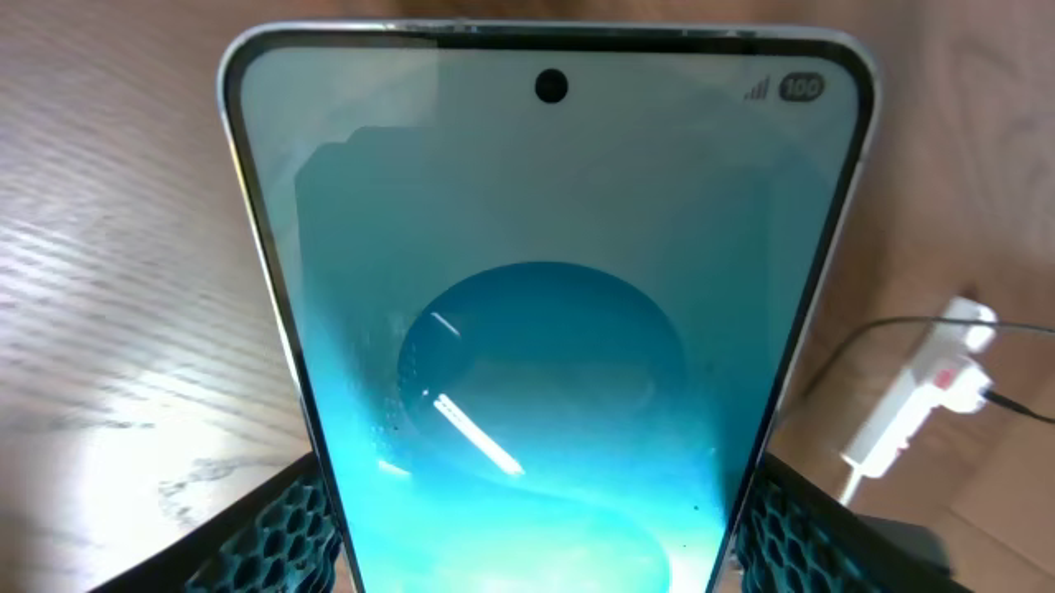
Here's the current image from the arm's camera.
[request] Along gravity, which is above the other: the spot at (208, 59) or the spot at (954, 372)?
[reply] The spot at (954, 372) is higher.
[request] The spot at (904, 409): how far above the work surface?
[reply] It's 0.025 m up.
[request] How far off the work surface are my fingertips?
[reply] The drop is 0.173 m.
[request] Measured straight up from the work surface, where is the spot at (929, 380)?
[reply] It's 0.030 m up.
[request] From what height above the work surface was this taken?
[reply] It's 0.236 m up.
